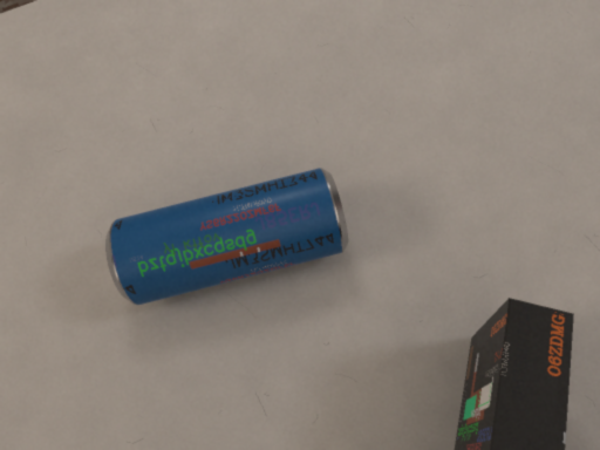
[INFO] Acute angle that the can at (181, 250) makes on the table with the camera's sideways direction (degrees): 13
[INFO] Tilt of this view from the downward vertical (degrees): 27
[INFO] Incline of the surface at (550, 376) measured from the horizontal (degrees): 0
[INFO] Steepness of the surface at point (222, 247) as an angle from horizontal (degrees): 39
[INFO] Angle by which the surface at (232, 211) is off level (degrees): 2
